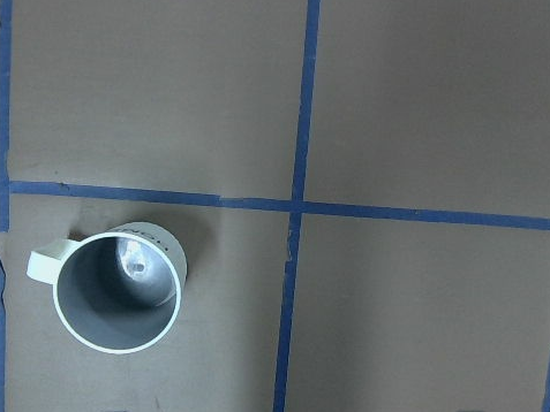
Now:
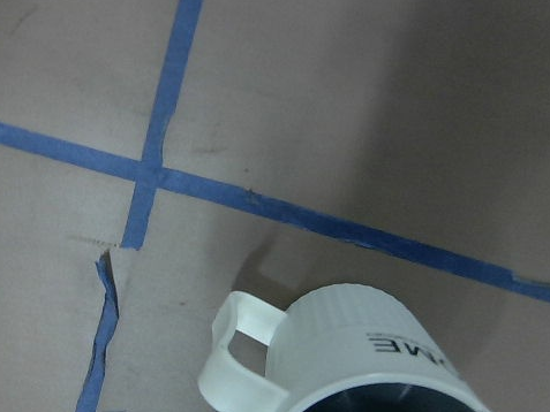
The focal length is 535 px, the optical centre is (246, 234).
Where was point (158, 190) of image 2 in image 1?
[10, 194]
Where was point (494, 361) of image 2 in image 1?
[228, 250]
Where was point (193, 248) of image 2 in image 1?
[38, 223]
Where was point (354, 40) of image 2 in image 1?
[95, 91]
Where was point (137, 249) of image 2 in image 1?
[6, 231]
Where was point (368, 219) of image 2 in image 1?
[131, 184]
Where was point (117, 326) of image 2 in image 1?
[5, 280]
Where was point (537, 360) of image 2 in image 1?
[252, 244]
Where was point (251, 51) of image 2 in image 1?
[42, 107]
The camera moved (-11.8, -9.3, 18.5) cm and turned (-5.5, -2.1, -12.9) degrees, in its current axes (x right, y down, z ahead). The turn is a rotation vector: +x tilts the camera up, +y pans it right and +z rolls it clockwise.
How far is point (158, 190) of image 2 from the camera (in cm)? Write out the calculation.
Match in image 1: (10, 194)
Lens distortion: small
Corrected for the turn = (10, 194) rotated by (5.5, 2.1, 12.9) degrees = (50, 93)
Disparity in x = 50 - 158 = -108 px
Pixels from centre = 50 - 246 = -196 px
Depth = (focal length * move right - pixels from centre * move ahead) / disparity = (535 * (-11.8) - (-196) * 18.5) / (-108) = (-6313 - (-3626)) / (-108) = -2687 / (-108) = 24.9 cm
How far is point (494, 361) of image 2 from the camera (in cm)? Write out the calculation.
Match in image 1: (228, 250)
Lens distortion: small
Corrected for the turn = (228, 250) rotated by (5.5, 2.1, 12.9) degrees = (250, 197)
Disparity in x = 250 - 494 = -244 px
Pixels from centre = 250 - 246 = 4 px
Depth = (focal length * move right - pixels from centre * move ahead) / disparity = (535 * (-11.8) - 4 * 18.5) / (-244) = (-6313 - 74) / (-244) = -6387 / (-244) = 26.2 cm
